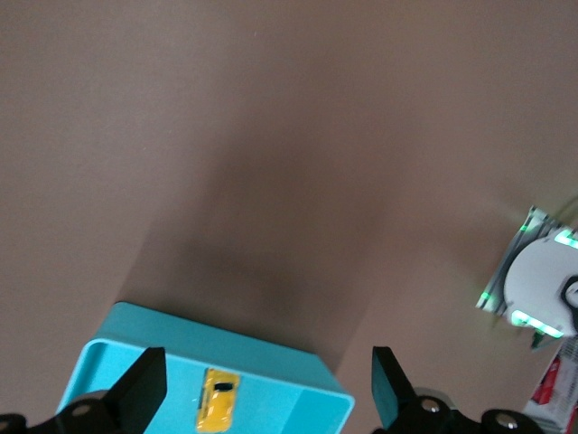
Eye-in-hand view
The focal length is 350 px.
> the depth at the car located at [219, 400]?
45.6 centimeters
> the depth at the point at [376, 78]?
44.8 centimeters
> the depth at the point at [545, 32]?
50.5 centimeters
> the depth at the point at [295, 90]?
42.2 centimeters
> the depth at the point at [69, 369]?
42.4 centimeters
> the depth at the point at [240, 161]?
42.4 centimeters
